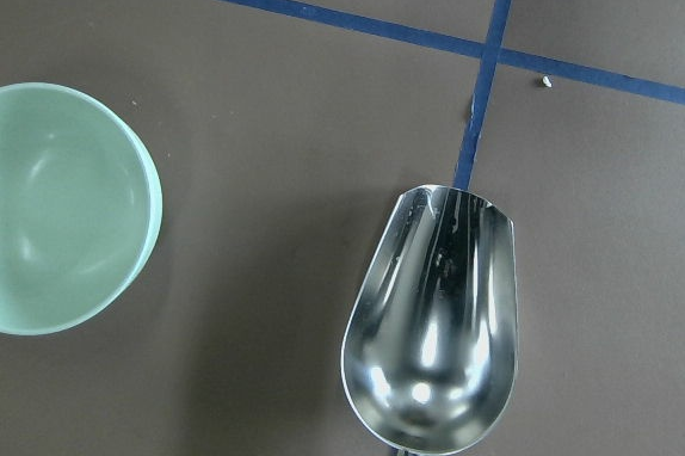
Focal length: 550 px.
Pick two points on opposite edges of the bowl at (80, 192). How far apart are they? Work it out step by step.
Actual size ≈ 12.6 cm
Opposite edges: (81, 93), (81, 321)
Size in the image = 321 - 93 = 228 px
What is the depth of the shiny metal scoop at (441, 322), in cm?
32.1
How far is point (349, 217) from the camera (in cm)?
34.6
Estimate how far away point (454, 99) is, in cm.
34.8
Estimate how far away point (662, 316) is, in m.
0.338
